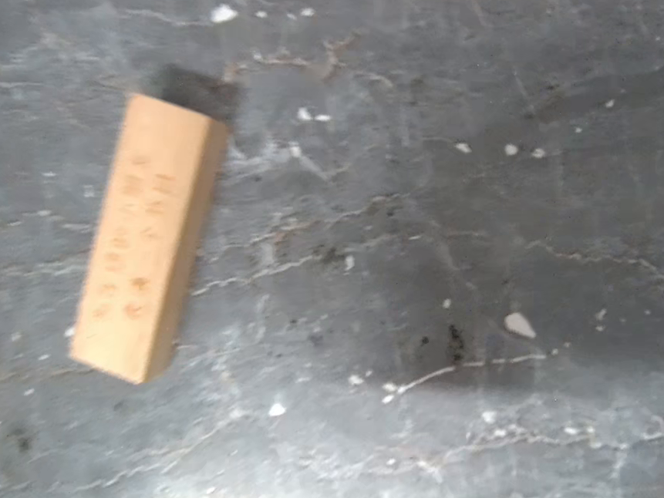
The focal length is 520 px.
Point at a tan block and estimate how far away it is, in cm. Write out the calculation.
Position in the image: (171, 143)
Edge pixels: (114, 374), (181, 108)
Apparent size = sqrt((181 - 114)^2 + (374 - 108)^2) = 274 px
Physical size: about 7.3 cm
Distance from the camera = focal length * physical size / apparent size = 520 * 7.3 / 274 = 13.9 cm
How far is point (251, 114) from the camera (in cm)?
15.3
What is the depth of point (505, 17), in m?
0.14
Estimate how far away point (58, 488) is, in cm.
17.0
